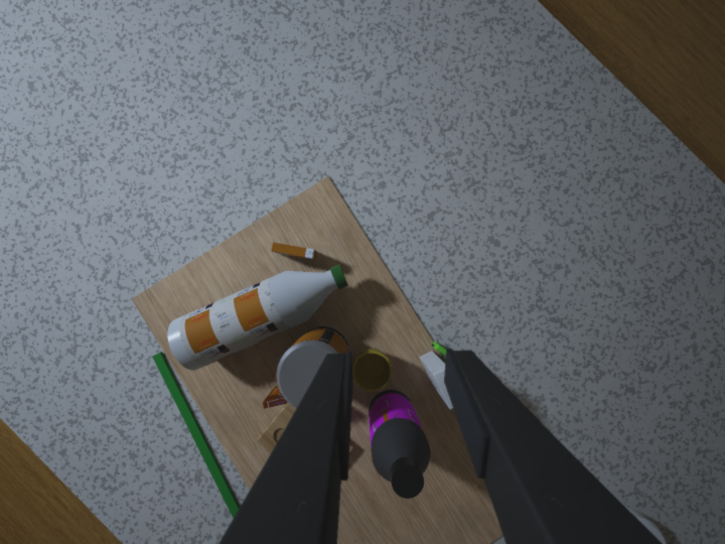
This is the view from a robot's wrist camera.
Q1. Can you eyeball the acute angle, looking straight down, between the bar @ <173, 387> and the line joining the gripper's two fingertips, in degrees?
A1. 64

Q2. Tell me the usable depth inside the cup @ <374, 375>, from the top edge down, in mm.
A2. 31

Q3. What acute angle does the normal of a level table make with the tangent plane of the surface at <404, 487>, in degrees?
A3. 90

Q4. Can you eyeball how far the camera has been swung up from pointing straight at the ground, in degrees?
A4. 2

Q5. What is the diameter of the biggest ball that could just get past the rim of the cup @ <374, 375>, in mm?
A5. 46

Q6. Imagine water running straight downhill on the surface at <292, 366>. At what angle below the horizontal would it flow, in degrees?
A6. 0

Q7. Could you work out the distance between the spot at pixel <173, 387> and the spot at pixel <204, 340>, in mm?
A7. 128

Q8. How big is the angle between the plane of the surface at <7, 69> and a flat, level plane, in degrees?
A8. 0

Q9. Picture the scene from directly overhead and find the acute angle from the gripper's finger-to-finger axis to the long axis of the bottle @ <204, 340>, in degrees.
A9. 22

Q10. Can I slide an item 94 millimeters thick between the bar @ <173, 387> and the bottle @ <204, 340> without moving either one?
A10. no

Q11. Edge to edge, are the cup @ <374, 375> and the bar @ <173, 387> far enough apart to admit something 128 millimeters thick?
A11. yes

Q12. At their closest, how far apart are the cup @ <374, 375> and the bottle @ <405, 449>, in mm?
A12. 16

